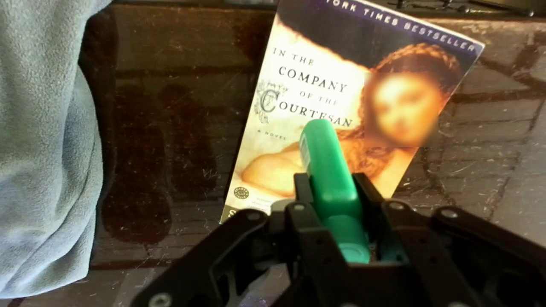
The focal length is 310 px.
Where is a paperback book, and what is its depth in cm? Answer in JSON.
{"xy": [315, 85], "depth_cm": 20.9}
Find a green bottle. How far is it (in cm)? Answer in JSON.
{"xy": [326, 153], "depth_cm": 16.4}
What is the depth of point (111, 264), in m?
0.341
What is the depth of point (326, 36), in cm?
19.2
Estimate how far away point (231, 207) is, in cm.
26.8
